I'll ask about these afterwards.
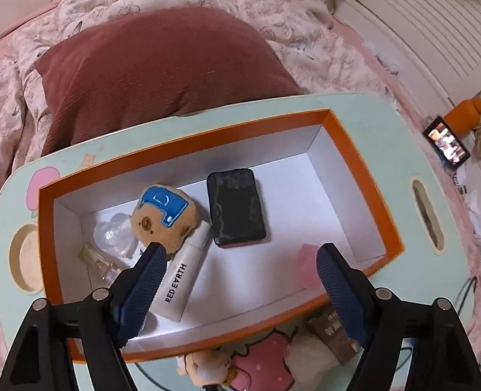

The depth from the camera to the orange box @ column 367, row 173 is 15.1 cm.
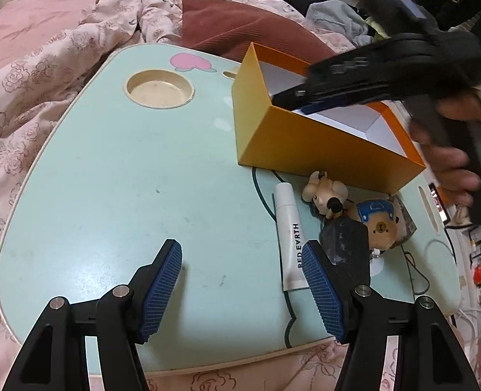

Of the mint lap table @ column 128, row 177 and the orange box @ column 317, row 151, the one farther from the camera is the orange box.
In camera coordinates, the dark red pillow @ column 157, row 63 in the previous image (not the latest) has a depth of 19.2 cm.
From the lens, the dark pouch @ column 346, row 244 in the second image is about 15.5 cm away.
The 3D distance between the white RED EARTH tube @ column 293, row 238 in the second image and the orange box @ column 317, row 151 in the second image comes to 7.8 cm.
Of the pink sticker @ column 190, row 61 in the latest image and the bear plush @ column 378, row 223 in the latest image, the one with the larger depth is the pink sticker.
